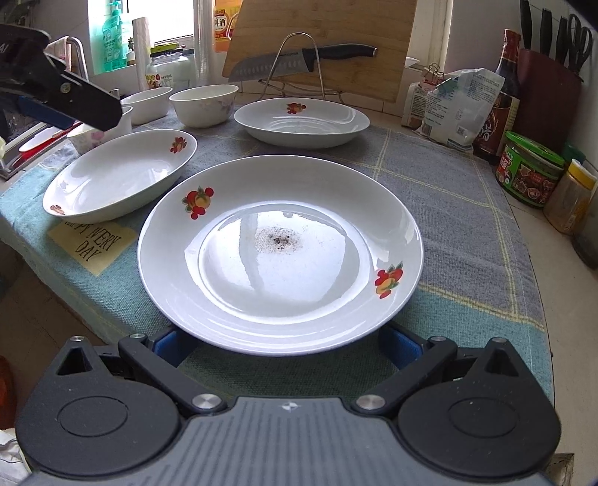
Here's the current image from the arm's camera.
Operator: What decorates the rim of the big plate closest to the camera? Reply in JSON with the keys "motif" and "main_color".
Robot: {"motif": "fruit", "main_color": "red"}
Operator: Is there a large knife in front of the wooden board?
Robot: Yes, with a dark handle
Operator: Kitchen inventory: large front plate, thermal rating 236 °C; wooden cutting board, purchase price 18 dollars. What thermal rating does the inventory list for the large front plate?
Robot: 236 °C
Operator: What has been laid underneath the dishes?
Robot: A grey and teal cloth
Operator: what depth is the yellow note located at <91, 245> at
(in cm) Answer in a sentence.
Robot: The yellow note located at <91, 245> appears at a camera distance of 19.4 cm.
